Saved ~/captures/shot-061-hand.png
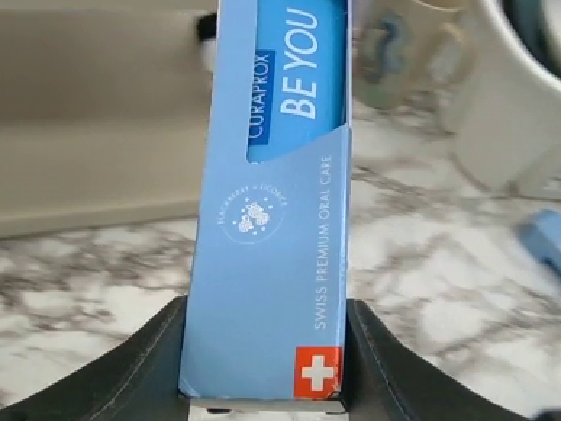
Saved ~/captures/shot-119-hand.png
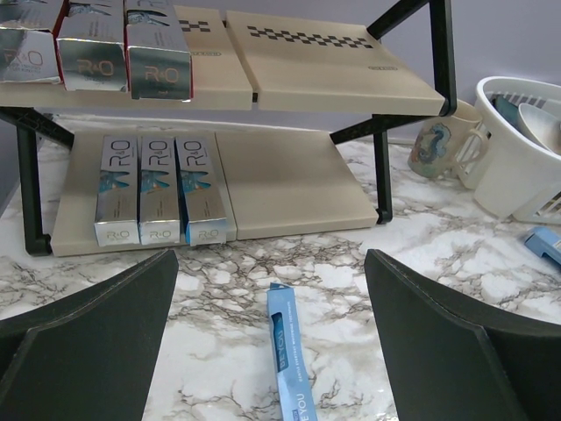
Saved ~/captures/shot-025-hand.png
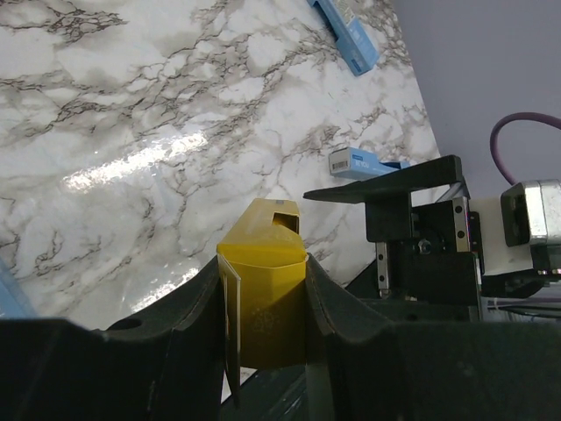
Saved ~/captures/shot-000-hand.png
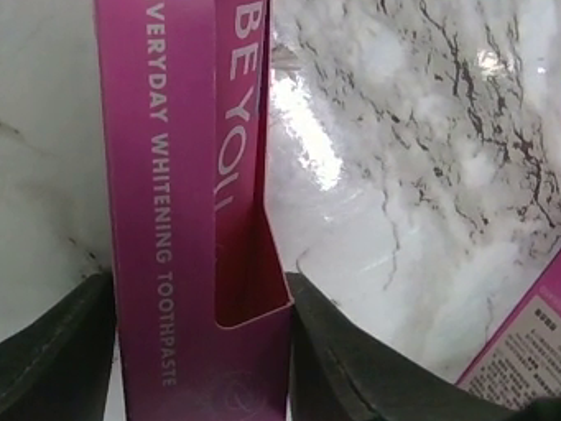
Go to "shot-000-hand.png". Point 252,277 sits 13 cm from the camera.
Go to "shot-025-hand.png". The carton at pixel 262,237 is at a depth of 13 cm.
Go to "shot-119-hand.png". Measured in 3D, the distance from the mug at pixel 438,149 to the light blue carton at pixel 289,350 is 49 cm.
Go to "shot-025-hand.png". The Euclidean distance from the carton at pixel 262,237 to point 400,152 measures 55 cm.
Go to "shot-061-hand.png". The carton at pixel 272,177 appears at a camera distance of 14 cm.
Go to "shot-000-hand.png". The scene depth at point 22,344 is 10 cm.
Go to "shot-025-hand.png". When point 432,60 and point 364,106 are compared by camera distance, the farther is point 432,60.
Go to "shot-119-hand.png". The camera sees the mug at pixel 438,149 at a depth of 65 cm.
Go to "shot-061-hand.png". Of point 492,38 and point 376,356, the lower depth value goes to point 376,356.
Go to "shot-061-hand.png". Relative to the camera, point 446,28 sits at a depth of 55 cm.
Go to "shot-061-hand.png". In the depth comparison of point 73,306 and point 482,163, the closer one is point 73,306.
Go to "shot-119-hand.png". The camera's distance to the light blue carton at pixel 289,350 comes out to 36 cm.
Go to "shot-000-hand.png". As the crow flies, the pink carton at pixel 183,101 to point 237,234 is 4 cm.
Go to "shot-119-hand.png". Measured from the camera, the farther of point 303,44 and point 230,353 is point 303,44.
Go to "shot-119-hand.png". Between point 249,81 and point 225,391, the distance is 33 cm.
